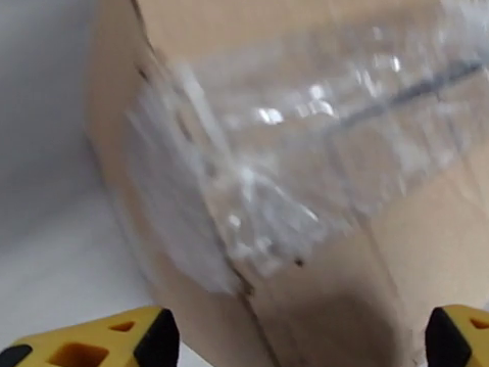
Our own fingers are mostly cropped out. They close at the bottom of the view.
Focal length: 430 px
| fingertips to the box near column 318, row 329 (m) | 0.005 |
